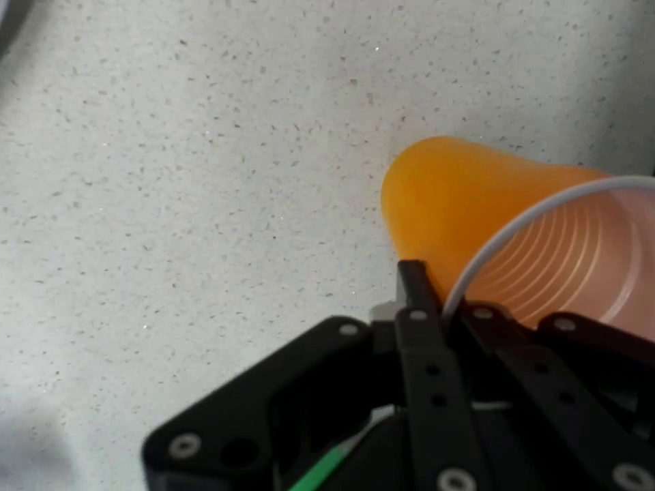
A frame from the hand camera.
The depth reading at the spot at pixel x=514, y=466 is 8.1 cm.
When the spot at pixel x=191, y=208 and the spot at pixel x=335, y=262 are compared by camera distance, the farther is the spot at pixel x=335, y=262.
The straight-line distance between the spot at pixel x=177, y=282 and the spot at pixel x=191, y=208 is 4.8 cm.
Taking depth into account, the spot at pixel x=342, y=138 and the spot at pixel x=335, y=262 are 8.0 cm apart.
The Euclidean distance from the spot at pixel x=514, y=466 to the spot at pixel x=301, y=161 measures 20.4 cm.
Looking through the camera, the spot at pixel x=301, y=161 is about 26.3 cm away.
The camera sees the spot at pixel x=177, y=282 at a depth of 28.3 cm.
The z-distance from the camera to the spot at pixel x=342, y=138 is 26.1 cm.
